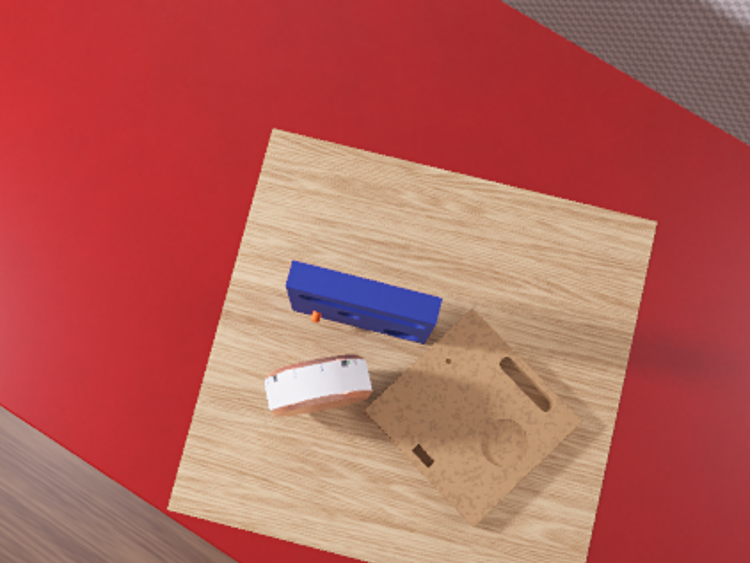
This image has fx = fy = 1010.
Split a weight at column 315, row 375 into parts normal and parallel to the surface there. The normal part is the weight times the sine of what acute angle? Around 89 deg.
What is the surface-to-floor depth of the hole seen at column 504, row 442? Around 4 mm.
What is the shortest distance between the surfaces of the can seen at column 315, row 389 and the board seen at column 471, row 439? Around 11 mm.
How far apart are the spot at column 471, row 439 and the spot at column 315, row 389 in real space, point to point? Around 154 mm.
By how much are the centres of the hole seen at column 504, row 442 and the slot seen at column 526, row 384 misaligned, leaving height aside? Around 53 mm.
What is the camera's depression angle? Around 78 deg.
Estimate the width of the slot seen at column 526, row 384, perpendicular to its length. Around 13 mm.
